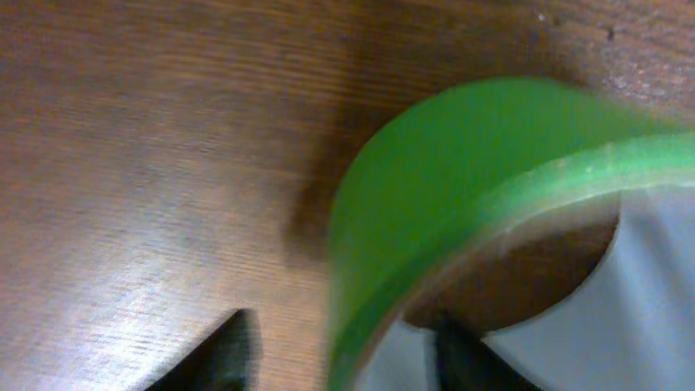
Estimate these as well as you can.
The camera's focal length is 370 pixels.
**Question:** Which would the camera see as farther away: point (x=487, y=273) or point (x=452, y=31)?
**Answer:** Point (x=487, y=273)

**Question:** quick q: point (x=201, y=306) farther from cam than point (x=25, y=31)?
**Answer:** Yes

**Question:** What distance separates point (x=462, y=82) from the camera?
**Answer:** ~9.4 centimeters

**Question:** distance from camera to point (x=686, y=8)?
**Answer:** ~8.8 centimeters

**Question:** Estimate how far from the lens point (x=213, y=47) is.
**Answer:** ~8.9 centimeters

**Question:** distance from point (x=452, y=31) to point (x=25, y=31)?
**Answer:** ~10.1 centimeters

